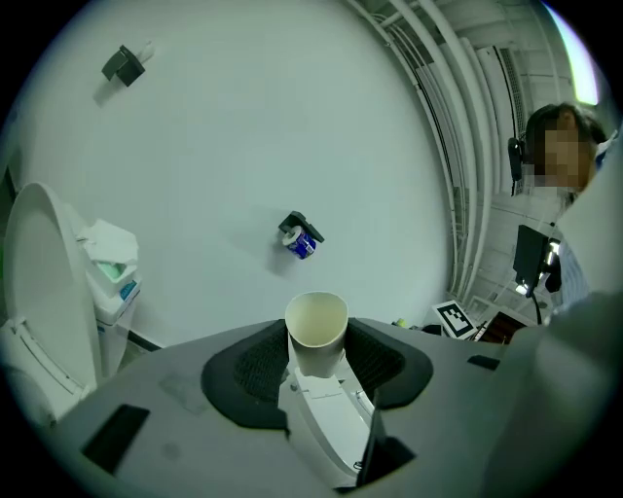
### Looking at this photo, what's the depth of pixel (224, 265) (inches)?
The camera is 22.2 inches from pixel (224, 265).

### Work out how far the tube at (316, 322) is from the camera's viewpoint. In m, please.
The depth is 0.115 meters.

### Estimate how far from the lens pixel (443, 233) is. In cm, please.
It's 155.8 centimeters away.

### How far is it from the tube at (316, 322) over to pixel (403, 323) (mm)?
About 2077 millimeters apart.

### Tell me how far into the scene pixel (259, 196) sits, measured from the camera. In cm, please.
Pixel (259, 196) sits about 55.6 centimeters away.

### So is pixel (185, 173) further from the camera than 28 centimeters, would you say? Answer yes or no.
yes

